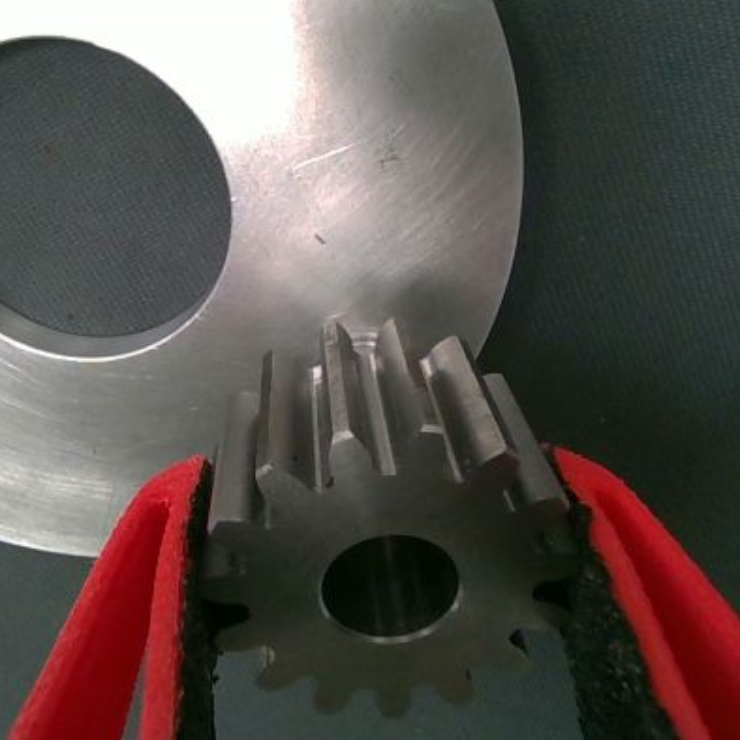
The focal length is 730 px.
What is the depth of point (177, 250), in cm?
11.7
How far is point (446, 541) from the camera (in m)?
0.08
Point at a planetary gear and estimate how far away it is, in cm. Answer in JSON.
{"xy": [389, 562], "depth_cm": 8.7}
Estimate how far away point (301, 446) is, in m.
0.08
